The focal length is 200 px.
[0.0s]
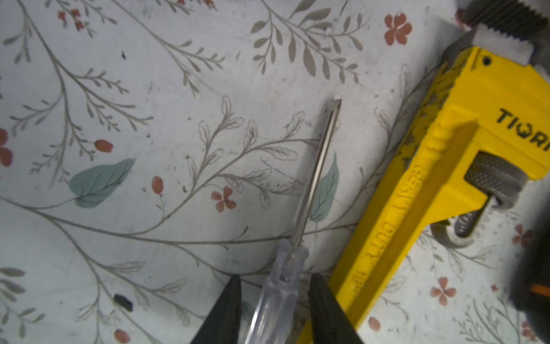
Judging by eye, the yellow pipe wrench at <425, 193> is ninety-two millimetres from the camera.
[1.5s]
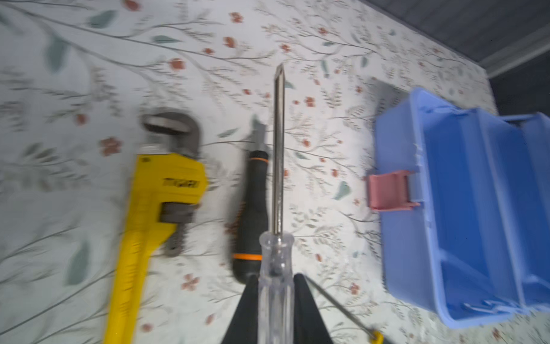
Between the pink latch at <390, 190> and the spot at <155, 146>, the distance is two hundred seventy-nine millimetres.
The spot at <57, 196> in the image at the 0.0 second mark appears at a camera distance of ninety-eight millimetres.
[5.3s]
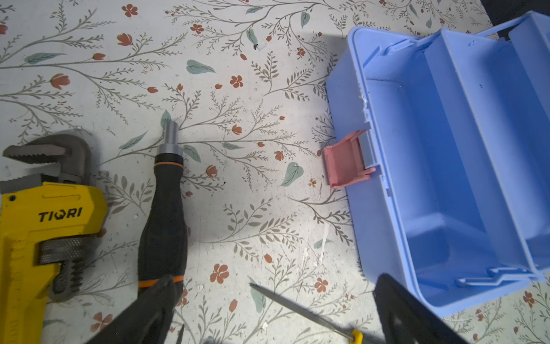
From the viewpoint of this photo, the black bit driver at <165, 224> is one hundred sixty-five millimetres away.
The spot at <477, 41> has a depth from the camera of two hundred thirty-seven millimetres.
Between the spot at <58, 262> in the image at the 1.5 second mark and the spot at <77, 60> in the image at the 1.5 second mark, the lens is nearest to the spot at <58, 262> in the image at the 1.5 second mark.
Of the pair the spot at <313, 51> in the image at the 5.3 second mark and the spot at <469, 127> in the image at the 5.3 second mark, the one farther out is the spot at <313, 51> in the image at the 5.3 second mark.
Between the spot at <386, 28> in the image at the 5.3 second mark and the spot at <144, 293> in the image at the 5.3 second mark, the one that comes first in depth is the spot at <144, 293> in the image at the 5.3 second mark.
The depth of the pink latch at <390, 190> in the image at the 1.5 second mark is two hundred seventy-three millimetres.
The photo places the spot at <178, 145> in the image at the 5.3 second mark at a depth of one hundred ninety-five millimetres.
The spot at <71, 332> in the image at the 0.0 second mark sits one hundred millimetres from the camera.
